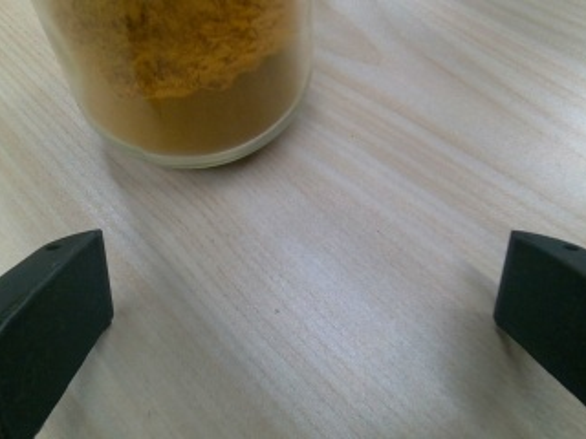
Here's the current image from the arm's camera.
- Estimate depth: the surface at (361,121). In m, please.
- 0.171 m
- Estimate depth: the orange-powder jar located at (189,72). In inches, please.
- 4.6 in
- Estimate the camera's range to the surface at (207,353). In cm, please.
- 12.6 cm
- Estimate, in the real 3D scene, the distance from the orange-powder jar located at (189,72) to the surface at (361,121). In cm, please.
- 8.1 cm
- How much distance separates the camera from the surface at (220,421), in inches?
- 4.6 in
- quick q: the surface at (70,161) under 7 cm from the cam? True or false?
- false
